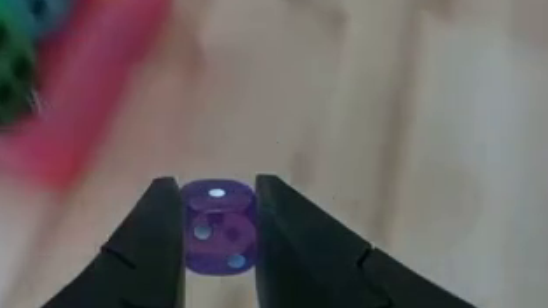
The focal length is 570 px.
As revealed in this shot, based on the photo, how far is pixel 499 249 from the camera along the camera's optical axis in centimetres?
27.6

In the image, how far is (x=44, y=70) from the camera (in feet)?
1.144

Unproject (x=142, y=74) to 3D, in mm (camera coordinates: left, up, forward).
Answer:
(82, 49, 344)

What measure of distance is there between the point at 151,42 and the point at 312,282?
30.7 centimetres

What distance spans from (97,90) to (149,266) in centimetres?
25.1

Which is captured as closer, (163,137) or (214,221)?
(214,221)

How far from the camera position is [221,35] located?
0.354 meters

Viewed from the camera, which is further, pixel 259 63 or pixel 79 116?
pixel 259 63

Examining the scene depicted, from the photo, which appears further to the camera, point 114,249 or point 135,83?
point 135,83

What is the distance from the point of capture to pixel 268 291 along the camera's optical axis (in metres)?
0.094

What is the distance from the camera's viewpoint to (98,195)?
304 mm

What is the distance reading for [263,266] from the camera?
96 millimetres

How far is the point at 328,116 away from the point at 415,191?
0.196ft

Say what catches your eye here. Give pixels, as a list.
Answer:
- small clear purple die (216, 228)

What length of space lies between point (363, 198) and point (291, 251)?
0.216 metres

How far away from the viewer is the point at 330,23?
0.351 metres

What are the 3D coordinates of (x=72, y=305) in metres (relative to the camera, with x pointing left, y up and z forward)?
(0.022, -0.016, 0.060)

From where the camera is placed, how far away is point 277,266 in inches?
3.45
